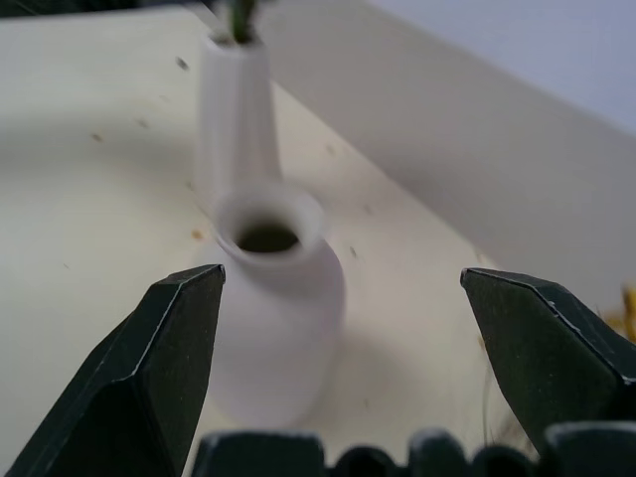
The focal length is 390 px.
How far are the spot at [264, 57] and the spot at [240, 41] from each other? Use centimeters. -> 1.9 centimeters
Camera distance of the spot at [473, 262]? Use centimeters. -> 36.6 centimeters
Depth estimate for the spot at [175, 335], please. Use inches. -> 2.7 inches
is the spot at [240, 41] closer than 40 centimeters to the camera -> yes
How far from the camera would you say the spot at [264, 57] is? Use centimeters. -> 27.0 centimeters
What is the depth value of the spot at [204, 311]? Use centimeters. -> 8.8 centimeters
